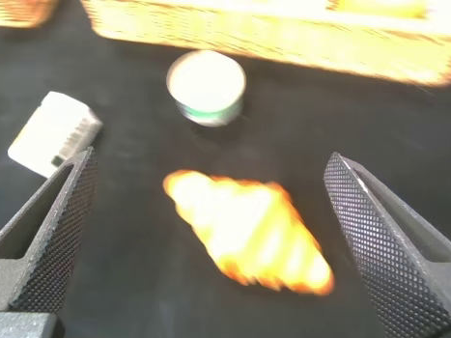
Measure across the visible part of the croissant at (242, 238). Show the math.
Actual span: about 8.2 cm
Endpoints: (213, 260), (291, 202)
Apparent span = sqrt((291 - 213)^2 + (260 - 202)^2) = 97 px
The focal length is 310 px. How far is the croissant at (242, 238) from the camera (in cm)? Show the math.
Distance from the camera = focal length * actual span / apparent span = 310 * 8.2 / 97 = 26.2 cm
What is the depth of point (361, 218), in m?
0.10
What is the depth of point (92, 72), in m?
0.38
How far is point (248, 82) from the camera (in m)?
0.34
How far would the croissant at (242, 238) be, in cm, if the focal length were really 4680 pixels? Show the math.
Distance from the camera = focal length * actual span / apparent span = 4680 * 8.2 / 97 = 395.6 cm
